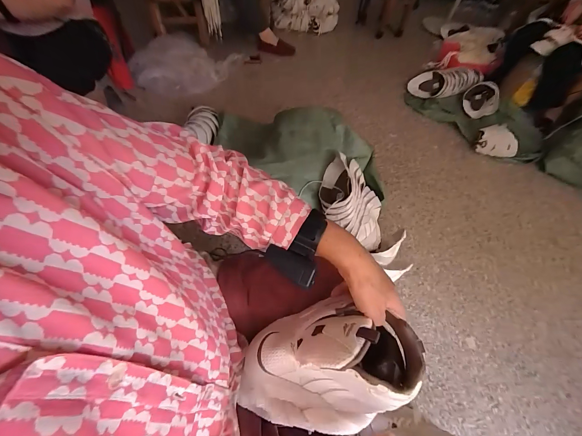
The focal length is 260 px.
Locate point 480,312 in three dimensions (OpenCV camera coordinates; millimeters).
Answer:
(654, 327, 899)

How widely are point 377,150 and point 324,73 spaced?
73.2cm

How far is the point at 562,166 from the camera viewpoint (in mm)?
1224

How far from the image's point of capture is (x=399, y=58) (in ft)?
5.58

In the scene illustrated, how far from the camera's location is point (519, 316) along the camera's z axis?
910mm

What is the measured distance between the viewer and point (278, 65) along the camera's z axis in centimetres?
163.5

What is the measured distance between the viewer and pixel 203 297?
314 millimetres

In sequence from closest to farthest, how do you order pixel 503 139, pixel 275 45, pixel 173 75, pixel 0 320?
1. pixel 0 320
2. pixel 503 139
3. pixel 173 75
4. pixel 275 45

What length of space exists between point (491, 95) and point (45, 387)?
1.96 m

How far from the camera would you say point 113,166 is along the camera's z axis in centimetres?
21.2

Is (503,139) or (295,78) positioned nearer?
(503,139)

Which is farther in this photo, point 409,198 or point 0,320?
point 409,198

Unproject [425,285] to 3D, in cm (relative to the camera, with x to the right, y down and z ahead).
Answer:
(48.3, 24.4, 93.5)

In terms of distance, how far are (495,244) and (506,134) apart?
21.21 inches

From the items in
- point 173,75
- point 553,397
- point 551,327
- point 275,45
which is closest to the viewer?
point 553,397

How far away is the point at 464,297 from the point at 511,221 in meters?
0.49

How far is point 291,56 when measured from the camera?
5.216 ft

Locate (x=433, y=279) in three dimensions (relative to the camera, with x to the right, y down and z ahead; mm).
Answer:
(515, 225, 945)

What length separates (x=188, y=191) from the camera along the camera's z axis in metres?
0.29

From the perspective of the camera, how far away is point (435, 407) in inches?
29.25

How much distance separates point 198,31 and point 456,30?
168.4cm

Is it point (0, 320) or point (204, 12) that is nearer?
point (0, 320)

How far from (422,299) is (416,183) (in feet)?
1.73
